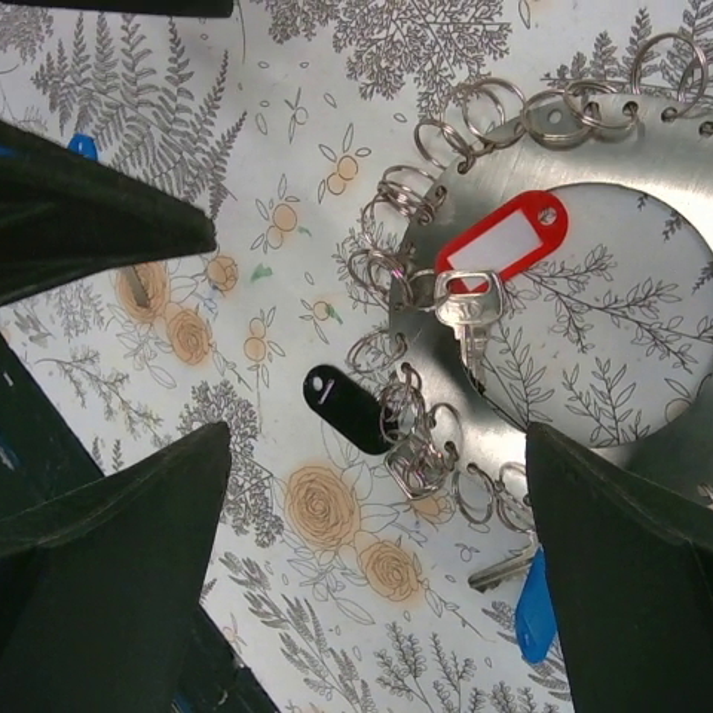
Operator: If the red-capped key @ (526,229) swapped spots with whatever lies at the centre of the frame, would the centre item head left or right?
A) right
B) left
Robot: A
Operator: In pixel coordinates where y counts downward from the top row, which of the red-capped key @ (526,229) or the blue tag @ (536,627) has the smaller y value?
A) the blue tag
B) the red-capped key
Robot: B
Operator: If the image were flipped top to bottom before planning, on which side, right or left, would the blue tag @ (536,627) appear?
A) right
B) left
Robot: A
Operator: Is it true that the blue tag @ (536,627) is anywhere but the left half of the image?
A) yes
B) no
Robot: A
